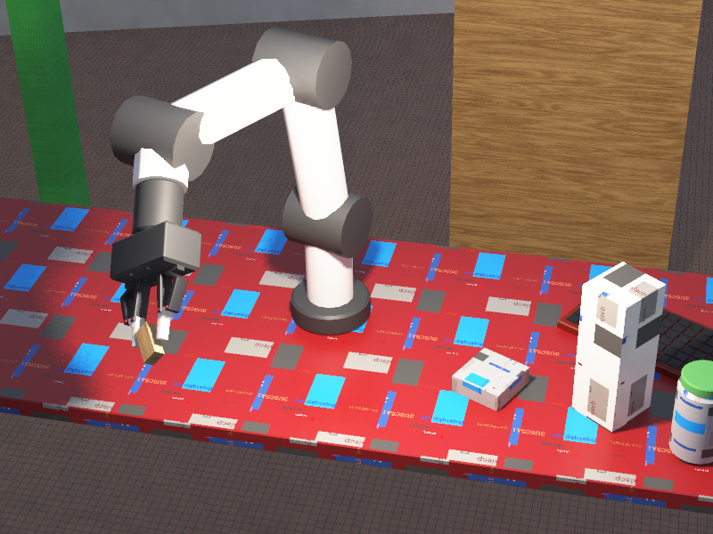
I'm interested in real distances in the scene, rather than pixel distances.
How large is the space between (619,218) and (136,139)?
1.976m

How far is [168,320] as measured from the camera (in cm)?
164.8

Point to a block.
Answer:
(149,343)

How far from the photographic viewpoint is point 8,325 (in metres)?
2.064

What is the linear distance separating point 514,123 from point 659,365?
1524 mm

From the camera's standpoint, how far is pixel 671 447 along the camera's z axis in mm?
1788

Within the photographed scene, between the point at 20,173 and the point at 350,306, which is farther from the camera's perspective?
the point at 20,173

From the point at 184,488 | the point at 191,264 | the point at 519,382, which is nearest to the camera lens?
the point at 191,264

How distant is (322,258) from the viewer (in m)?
1.978

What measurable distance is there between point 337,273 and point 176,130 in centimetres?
40.2

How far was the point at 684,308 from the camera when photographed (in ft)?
6.779

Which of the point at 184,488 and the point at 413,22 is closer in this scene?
the point at 184,488

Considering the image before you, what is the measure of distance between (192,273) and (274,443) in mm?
424

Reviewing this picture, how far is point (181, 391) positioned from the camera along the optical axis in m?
1.924

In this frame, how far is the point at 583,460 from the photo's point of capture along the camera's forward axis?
1787mm

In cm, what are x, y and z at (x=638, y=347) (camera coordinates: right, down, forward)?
(37.1, 10.6, 177.8)

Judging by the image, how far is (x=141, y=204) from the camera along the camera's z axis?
1.695 metres

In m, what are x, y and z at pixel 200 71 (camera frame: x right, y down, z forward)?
(-0.565, -0.711, 4.916)
